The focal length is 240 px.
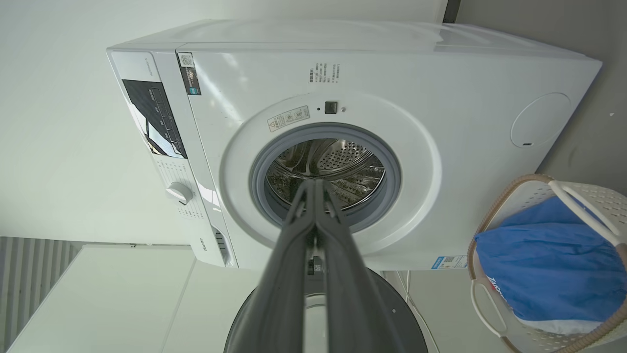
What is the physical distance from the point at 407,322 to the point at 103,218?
5.415 feet

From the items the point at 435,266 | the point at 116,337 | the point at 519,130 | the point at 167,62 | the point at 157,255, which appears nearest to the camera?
the point at 167,62

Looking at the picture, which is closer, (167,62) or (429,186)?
(167,62)

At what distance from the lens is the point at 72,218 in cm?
136.6

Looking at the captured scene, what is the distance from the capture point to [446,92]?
1.302 ft

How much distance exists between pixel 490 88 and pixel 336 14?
63.6 centimetres

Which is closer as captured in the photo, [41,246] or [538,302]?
[538,302]

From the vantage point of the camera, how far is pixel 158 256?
149.9 cm

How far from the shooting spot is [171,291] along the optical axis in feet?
4.333

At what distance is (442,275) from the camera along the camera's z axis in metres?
0.940

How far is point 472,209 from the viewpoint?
22.39 inches

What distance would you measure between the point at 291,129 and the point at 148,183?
1101 mm

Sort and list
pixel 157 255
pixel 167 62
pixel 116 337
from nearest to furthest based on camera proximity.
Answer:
pixel 167 62
pixel 116 337
pixel 157 255

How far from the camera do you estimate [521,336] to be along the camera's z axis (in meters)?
0.426

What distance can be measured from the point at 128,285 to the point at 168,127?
1.387 metres

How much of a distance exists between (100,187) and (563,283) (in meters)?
1.734

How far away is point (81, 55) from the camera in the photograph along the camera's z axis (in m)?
0.853

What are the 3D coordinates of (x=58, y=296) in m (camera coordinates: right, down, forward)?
(-1.385, 0.676, 1.246)

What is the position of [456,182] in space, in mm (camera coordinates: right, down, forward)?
(312, 20, 516)

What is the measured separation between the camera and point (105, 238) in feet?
4.841

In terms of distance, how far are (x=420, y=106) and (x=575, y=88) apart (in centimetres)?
27.5

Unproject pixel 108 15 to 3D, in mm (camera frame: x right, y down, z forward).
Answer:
(-688, -532, 786)
